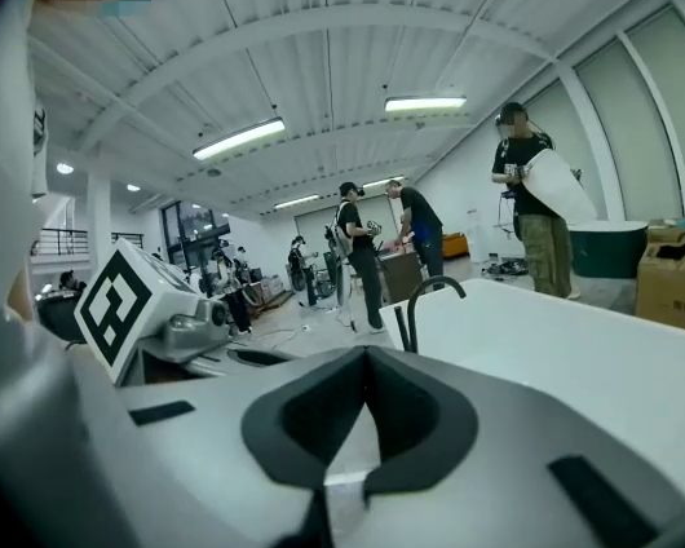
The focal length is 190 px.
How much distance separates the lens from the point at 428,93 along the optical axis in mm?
2041

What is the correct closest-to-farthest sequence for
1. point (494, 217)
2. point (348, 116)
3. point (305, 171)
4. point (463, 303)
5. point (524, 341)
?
point (524, 341)
point (463, 303)
point (348, 116)
point (494, 217)
point (305, 171)

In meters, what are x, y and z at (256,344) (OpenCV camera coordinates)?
(-1.332, 1.098, 2.904)

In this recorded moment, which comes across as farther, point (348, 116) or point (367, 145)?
point (367, 145)

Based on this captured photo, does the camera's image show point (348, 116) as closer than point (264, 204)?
Yes

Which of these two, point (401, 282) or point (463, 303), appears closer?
point (463, 303)

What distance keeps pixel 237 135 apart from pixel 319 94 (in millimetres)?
1151

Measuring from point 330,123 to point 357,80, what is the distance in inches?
35.78

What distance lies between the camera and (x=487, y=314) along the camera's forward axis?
3.501ft

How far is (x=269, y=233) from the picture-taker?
5.703 metres

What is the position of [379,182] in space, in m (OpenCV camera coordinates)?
(0.979, -2.489, 4.902)

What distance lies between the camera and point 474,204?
3726mm

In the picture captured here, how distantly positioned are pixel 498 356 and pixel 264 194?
5.626m

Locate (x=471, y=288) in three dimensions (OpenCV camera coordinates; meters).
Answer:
(0.894, 0.123, 1.201)

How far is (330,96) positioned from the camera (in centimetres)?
194.8

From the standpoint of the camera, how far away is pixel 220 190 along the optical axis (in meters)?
3.858

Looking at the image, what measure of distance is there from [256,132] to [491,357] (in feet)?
10.340

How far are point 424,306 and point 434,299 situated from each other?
0.304 ft

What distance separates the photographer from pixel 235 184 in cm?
380.7

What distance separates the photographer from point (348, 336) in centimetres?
246.4

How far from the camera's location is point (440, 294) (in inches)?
48.39

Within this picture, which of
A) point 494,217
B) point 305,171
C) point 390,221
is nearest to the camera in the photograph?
point 494,217

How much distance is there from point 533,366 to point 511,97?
13.466ft
